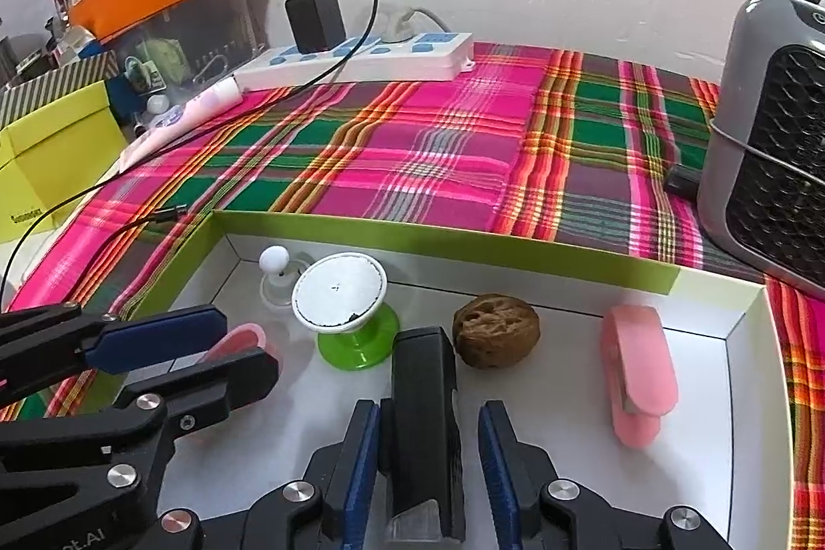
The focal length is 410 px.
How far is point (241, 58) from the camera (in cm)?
46.6
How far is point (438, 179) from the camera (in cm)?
21.6
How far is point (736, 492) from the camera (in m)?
0.099
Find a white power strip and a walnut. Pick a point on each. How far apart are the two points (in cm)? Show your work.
White power strip: pixel (430, 56), depth: about 29.4 cm
Walnut: pixel (496, 330), depth: about 12.9 cm
Difference in the image plane: about 21.7 cm
Depth difference = 29.4 - 12.9 = 16.5 cm
Distance = sqrt(difference in the image plane^2 + depth difference^2) = sqrt(21.7^2 + 16.5^2) = 27.3 cm
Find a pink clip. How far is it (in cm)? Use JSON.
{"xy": [641, 378], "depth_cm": 11.1}
